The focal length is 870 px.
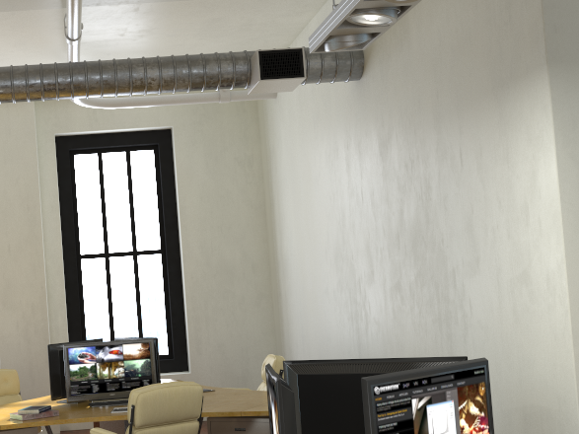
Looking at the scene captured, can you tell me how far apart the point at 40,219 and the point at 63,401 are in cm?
389

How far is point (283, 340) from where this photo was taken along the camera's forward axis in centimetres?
1144

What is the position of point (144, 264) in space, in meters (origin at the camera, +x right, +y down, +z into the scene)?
(-3.20, 1.06, 19.49)

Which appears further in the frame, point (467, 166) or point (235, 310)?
point (235, 310)

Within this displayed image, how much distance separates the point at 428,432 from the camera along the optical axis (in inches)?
134

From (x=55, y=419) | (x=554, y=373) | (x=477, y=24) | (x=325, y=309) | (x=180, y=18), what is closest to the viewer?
(x=554, y=373)

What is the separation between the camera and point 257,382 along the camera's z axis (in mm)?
11751

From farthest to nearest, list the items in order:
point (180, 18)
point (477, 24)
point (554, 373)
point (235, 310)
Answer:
point (235, 310), point (180, 18), point (477, 24), point (554, 373)

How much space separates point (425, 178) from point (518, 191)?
1.33 metres

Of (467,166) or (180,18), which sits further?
(180,18)

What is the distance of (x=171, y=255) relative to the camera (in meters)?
11.8

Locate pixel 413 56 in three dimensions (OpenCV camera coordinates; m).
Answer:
(0.89, -1.20, 7.09)

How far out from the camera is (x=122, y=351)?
7506mm

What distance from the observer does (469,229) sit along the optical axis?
6338 millimetres

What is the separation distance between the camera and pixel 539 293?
18.1ft

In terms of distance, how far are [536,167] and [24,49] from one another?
5.82 m

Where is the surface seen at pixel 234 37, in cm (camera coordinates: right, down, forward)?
(-62, -196, 985)

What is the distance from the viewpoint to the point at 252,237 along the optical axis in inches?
470

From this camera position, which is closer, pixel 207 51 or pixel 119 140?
pixel 207 51

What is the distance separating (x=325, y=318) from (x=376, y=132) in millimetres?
2508

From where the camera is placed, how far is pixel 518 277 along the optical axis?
18.8 feet

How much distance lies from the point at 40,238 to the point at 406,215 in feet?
18.0

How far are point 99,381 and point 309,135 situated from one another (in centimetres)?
382
